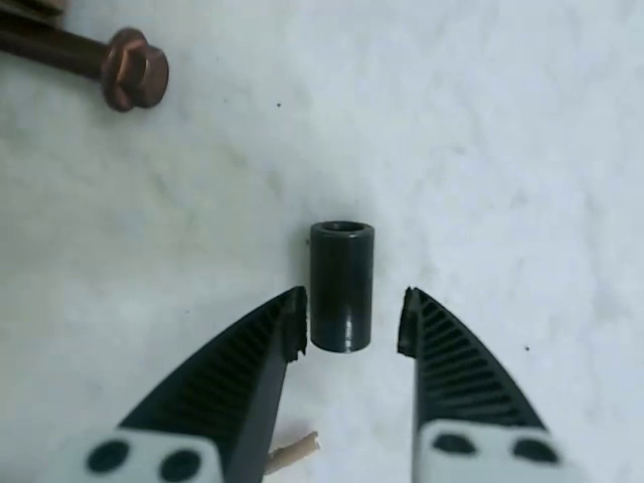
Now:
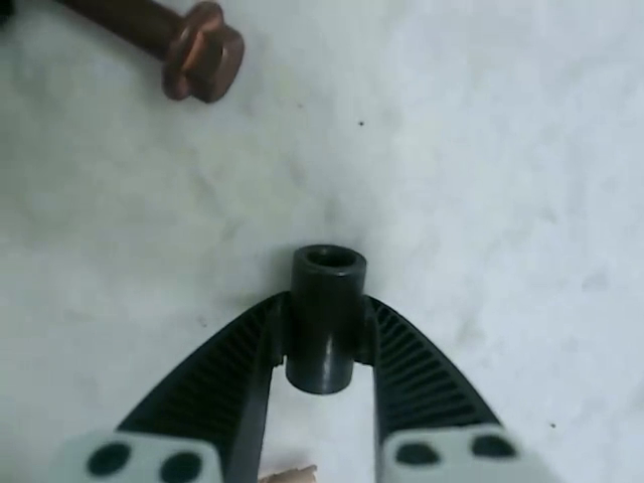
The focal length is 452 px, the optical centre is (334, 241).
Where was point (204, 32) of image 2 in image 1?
[129, 50]
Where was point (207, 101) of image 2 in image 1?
[145, 106]
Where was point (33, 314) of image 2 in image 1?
[36, 330]
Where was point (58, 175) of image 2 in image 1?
[38, 200]
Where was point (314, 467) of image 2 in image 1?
[315, 433]
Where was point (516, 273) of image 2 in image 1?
[446, 208]
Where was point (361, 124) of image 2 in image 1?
[279, 105]
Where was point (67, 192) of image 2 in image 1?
[48, 213]
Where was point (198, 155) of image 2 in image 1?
[150, 159]
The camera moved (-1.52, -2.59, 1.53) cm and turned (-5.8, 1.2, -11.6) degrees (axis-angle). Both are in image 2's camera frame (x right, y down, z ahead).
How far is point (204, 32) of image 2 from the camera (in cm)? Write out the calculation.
Same point in image 1: (129, 50)
Lens distortion: small
Corrected for the turn = (129, 50) rotated by (5.8, -1.2, 11.6) degrees = (156, -50)
Disparity in y = -50 - 32 = -82 px
Pixels from centre = -50 - 241 = -291 px
Depth = (focal length × move down - pixels from centre × move ahead) / disparity = (452 × (-2.59) - (-291) × 1.53) / (-82) = (-1170.68 - (-445.23)) / (-82) = -725.45 / (-82) = 8.8 cm
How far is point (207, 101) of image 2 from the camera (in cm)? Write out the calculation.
Same point in image 1: (145, 106)
Lens distortion: small
Corrected for the turn = (145, 106) rotated by (5.8, -1.2, 11.6) degrees = (163, 15)
Disparity in y = 15 - 101 = -86 px
Pixels from centre = 15 - 241 = -226 px
Depth = (focal length × move down - pixels from centre × move ahead) / disparity = (452 × (-2.59) - (-226) × 1.53) / (-86) = (-1170.68 - (-345.78)) / (-86) = -824.9 / (-86) = 9.6 cm
